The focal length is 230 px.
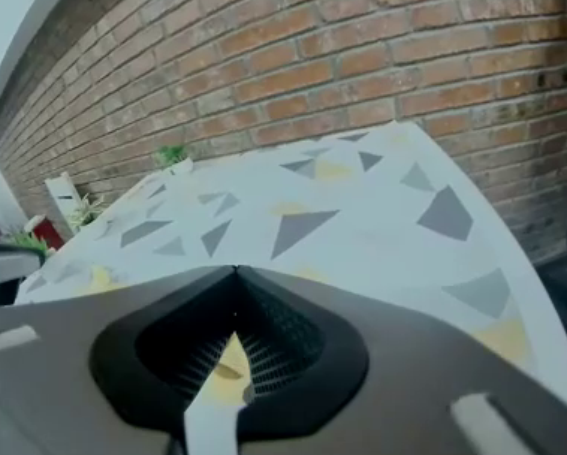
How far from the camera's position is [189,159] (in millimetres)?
556

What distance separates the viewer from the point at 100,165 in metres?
0.71

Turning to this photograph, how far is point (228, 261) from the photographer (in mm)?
290

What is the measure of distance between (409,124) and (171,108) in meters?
0.61

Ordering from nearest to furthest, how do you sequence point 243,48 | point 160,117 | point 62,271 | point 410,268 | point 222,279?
point 222,279 → point 410,268 → point 62,271 → point 243,48 → point 160,117

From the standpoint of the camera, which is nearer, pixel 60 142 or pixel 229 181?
pixel 229 181

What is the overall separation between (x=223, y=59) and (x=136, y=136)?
410 millimetres

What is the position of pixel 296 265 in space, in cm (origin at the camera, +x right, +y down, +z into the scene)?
(1.5, 4.2, 26.1)

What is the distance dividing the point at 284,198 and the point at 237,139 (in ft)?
0.93

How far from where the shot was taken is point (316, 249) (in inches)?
10.72

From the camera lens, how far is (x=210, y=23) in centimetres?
34.6

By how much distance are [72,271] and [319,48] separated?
0.67 metres

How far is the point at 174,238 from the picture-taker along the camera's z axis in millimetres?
355

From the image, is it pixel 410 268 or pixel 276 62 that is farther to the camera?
pixel 276 62

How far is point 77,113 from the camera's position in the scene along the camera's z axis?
558mm

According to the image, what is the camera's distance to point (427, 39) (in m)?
0.33

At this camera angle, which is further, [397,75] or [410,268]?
[397,75]

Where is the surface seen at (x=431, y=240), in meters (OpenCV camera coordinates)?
(0.155, 0.020, 0.231)

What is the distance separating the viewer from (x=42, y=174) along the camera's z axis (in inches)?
35.00

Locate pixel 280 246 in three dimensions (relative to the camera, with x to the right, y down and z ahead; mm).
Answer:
(-4, 23, 290)

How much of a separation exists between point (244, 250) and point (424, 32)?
1.747 feet

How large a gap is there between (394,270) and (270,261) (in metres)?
0.13

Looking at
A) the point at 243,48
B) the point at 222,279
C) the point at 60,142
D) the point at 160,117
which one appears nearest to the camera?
the point at 222,279
